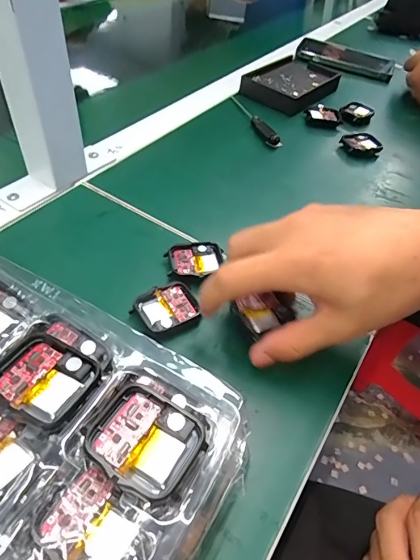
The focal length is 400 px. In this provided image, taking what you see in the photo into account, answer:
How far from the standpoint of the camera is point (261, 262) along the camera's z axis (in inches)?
8.87

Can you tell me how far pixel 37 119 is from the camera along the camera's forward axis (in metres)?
0.333

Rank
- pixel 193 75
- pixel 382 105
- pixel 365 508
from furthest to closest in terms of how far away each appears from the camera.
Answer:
pixel 193 75 → pixel 382 105 → pixel 365 508

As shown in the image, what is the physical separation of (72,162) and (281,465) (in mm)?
314

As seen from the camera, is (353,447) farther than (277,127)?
Yes

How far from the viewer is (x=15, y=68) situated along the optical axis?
306 millimetres

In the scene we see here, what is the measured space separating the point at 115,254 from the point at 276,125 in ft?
0.929

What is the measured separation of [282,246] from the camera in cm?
22.8

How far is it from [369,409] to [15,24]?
110.9 cm

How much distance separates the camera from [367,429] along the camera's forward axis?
1.028 meters

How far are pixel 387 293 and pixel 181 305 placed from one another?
140 millimetres

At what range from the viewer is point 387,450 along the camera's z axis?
0.991 metres

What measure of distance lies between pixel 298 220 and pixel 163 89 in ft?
6.239

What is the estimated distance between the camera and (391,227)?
225mm

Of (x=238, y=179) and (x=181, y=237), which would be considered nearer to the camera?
(x=181, y=237)

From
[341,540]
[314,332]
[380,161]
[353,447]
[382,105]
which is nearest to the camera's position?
[314,332]

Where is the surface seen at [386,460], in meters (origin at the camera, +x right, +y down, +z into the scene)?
(0.438, 0.449, 0.973)

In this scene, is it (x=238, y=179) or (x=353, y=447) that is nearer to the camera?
(x=238, y=179)

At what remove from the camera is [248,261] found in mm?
228

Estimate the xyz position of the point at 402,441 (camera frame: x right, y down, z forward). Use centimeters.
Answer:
(49.6, 41.8, 101.5)

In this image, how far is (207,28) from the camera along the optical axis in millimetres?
1468

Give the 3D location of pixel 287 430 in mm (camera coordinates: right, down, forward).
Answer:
(49, 95, 248)

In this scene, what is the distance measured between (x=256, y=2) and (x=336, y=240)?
135.5cm
